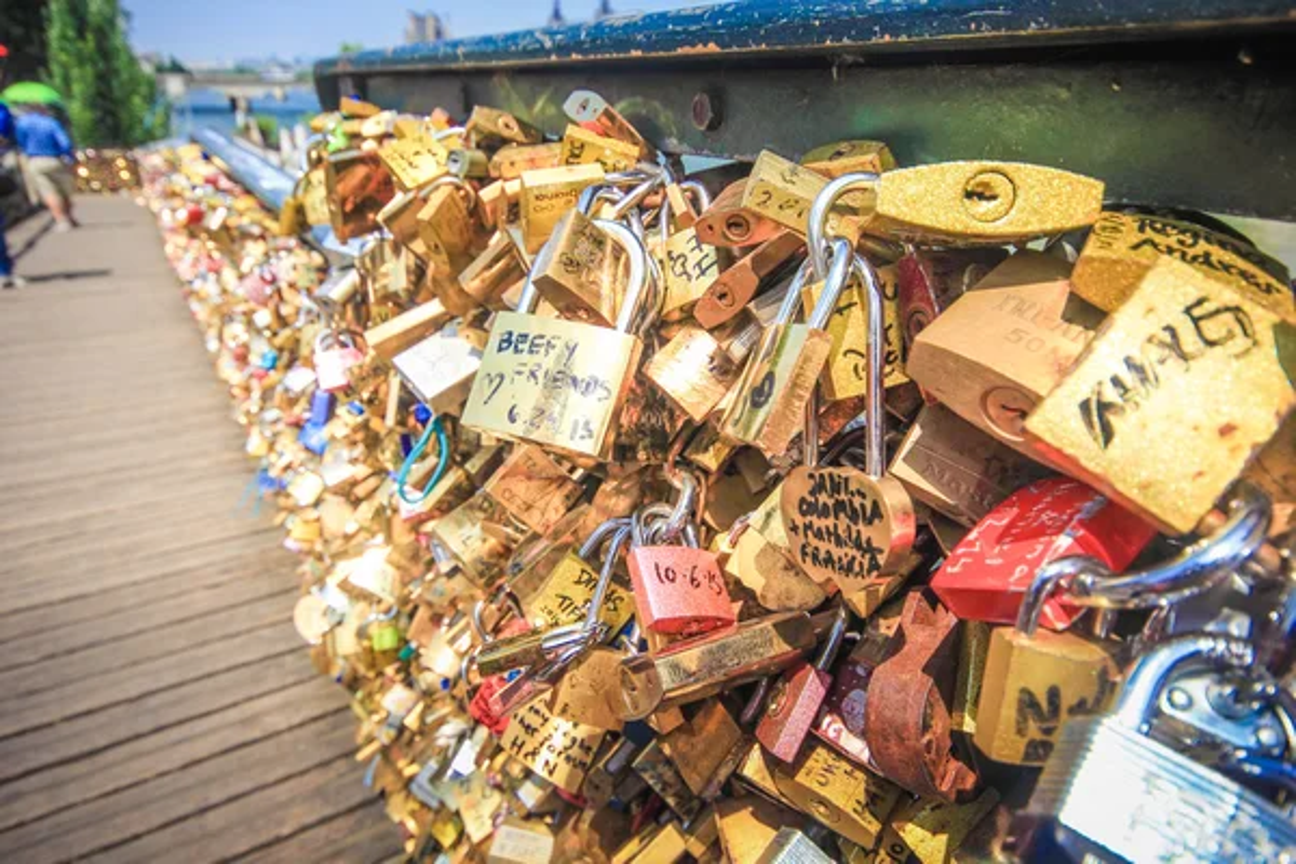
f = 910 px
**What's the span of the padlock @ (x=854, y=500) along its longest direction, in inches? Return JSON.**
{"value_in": 2.7}

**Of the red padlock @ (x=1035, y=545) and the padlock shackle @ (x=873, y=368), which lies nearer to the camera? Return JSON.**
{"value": "red padlock"}

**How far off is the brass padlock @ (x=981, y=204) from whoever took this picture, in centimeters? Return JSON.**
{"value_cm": 19.2}

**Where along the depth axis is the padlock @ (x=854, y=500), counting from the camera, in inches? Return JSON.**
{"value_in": 7.6}

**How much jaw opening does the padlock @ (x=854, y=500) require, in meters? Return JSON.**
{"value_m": 0.027}

